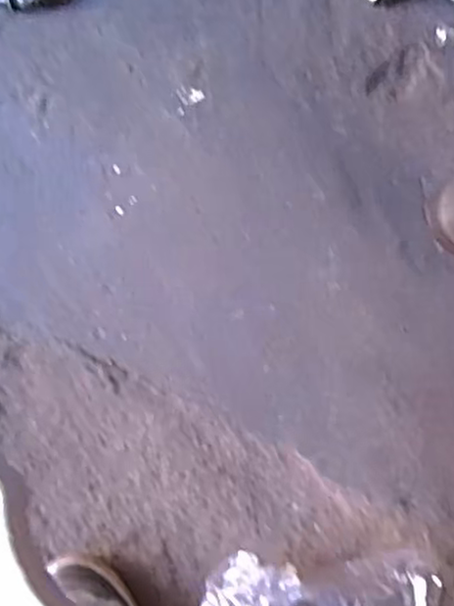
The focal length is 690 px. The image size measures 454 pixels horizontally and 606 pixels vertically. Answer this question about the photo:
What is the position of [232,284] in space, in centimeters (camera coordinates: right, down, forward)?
(0.5, -1.6, 59.6)

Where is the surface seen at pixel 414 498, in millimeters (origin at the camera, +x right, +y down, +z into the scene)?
(165, 171, 606)

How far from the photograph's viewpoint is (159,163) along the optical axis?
1.938 feet

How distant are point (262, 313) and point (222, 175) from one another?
0.12m

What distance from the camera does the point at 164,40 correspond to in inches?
23.14

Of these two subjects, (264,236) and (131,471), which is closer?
(264,236)

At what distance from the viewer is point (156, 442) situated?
63.7 cm

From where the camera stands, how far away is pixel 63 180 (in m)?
0.61

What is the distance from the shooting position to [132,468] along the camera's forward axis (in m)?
0.64

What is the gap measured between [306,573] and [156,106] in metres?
0.43

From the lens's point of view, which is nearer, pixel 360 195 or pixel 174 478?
pixel 360 195

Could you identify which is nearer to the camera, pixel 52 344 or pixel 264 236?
pixel 264 236

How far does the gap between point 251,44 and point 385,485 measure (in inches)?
15.65

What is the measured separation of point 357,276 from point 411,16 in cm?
23.0

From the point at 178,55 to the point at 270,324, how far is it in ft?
0.80

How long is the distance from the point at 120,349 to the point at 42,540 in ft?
0.59

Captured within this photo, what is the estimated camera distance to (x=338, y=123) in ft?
1.87

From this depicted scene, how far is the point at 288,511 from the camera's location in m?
0.62

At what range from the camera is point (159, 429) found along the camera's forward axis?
0.64 metres

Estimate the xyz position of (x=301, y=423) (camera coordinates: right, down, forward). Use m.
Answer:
(0.066, 0.105, 0.606)

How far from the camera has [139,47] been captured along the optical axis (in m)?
0.59
